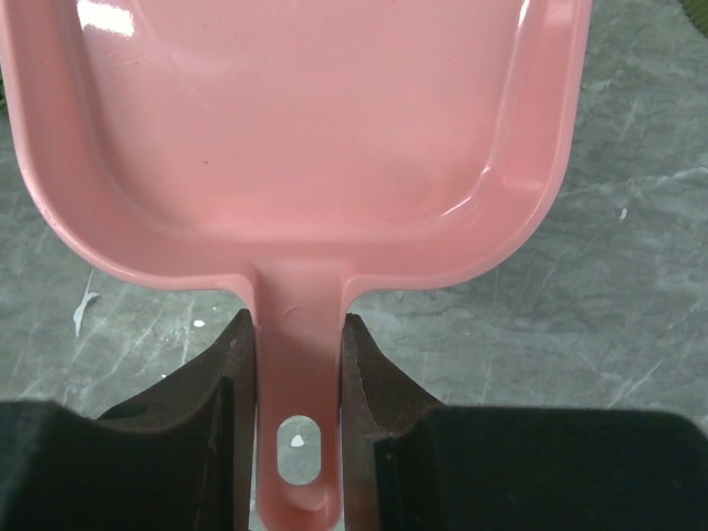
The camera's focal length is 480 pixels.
Q: Of the spot at pixel (425,196) and the spot at pixel (100,241), which sits deeper in the scene?
A: The spot at pixel (425,196)
Q: Of the spot at pixel (375,247) and the spot at pixel (114,336), which sits deeper in the scene?
A: The spot at pixel (114,336)
Q: What distance separates the spot at pixel (143,117) from the camera in cm? No need to be exact.
A: 13 cm
Q: What distance separates the spot at pixel (218,249) from the camera in cm? No need to be exact.
A: 14 cm
Q: Roughly how far is the spot at pixel (114,336) from the spot at pixel (143,117) in the actual scene in cm? No need to be exact.
A: 24 cm
Q: Kindly provide the distance between the spot at pixel (216,208) and the spot at pixel (100,241). Measure in cm. No need to be exact.
A: 3 cm
Q: Judge whether the spot at pixel (216,208) lies more than 6 cm away from the camera.
A: Yes
Q: How much is the distance from the spot at pixel (375,247) to the spot at pixel (425,196) in cm? No need to be exact.
A: 2 cm
